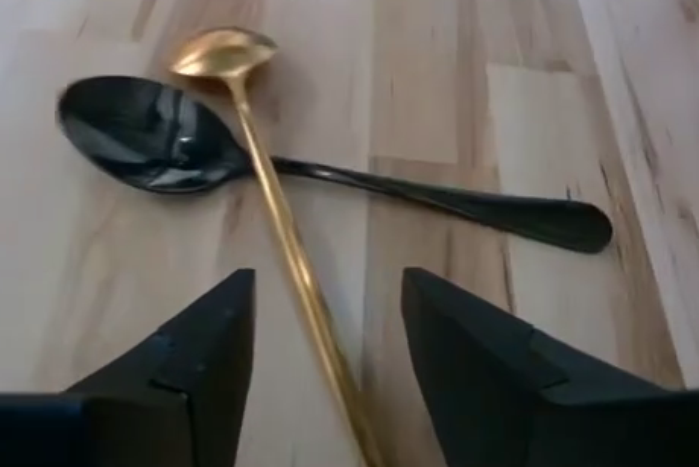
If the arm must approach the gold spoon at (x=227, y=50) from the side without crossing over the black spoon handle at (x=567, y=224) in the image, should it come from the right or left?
Left.
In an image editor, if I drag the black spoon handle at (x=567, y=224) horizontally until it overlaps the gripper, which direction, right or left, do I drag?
Left.
